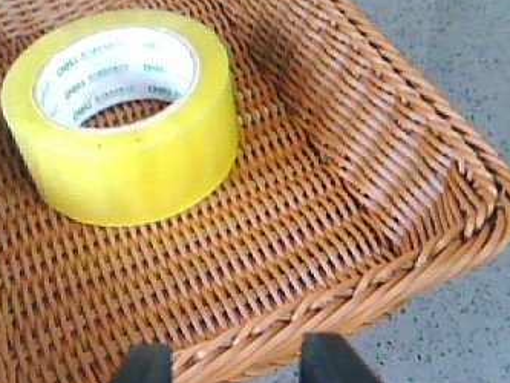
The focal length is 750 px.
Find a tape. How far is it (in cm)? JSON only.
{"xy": [138, 172], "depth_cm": 33.1}
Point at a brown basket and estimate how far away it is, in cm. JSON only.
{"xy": [2, 310], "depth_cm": 33.2}
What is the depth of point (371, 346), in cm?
31.4
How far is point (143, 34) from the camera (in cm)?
38.5
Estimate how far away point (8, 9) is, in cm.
46.5
